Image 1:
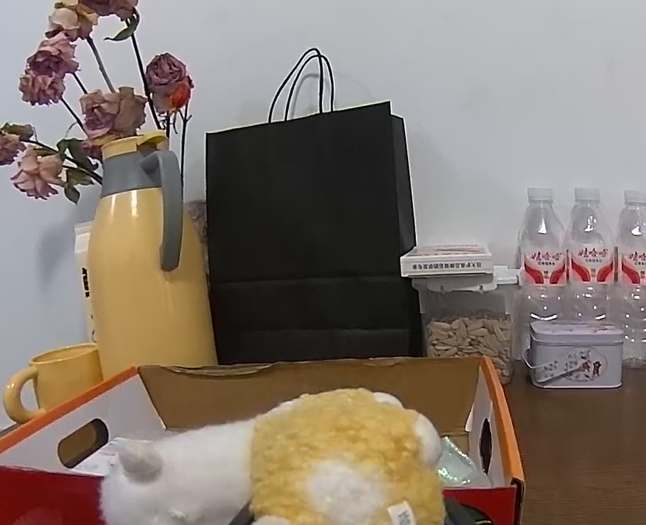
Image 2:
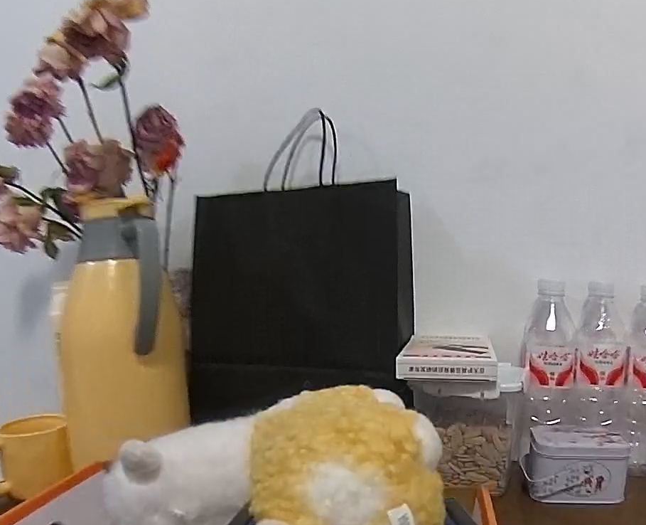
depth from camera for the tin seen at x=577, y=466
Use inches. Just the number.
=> 17.8
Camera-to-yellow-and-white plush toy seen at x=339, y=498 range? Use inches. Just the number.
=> 4.2
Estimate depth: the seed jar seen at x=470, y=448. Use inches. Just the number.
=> 19.4
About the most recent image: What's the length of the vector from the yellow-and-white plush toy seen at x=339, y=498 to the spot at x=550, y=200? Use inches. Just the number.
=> 22.8
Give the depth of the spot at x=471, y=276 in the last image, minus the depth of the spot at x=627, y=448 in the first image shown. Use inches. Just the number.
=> 10.6
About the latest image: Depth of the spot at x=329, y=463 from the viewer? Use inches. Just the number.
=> 4.5
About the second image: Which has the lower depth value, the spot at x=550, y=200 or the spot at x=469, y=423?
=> spot at x=469, y=423
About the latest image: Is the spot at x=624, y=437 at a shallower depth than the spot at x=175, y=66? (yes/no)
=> Yes.
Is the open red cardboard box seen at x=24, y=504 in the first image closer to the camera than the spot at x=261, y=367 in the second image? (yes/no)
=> Yes.
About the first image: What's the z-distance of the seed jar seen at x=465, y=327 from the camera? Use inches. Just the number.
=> 22.2
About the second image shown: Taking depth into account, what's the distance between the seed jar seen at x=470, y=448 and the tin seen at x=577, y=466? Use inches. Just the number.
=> 4.4
